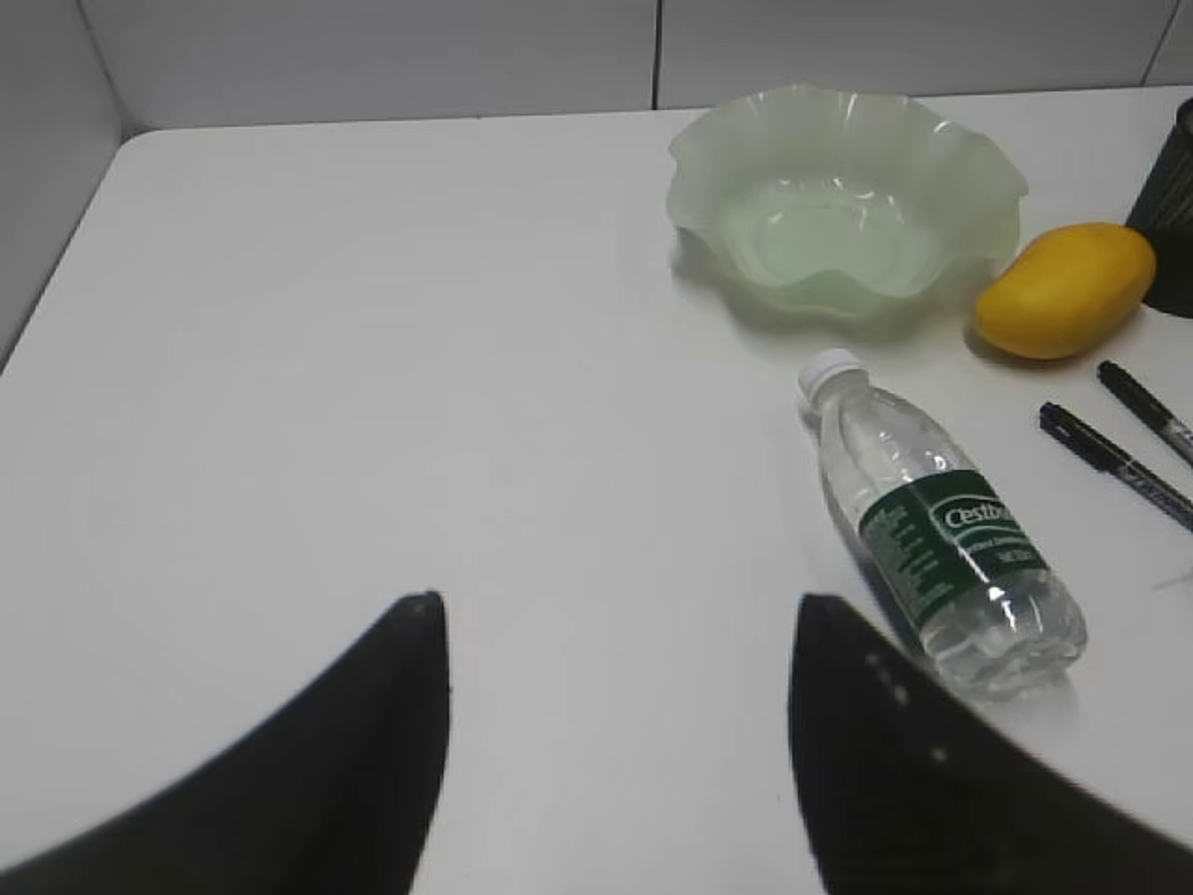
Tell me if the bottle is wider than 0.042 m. Yes.
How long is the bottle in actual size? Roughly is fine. Approx. 0.18 m.
